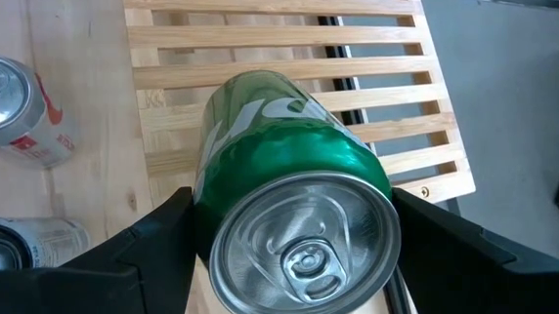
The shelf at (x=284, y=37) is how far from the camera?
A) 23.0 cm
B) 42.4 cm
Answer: A
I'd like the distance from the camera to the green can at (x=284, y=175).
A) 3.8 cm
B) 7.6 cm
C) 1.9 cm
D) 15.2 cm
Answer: B
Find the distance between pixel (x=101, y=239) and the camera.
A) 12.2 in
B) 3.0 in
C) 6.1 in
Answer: A
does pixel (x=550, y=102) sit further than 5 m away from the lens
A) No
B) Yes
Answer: A
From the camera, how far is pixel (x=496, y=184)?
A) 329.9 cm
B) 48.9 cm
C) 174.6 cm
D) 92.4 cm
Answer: C
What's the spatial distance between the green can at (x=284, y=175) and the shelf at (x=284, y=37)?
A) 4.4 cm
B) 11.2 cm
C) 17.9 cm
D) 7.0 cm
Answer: C
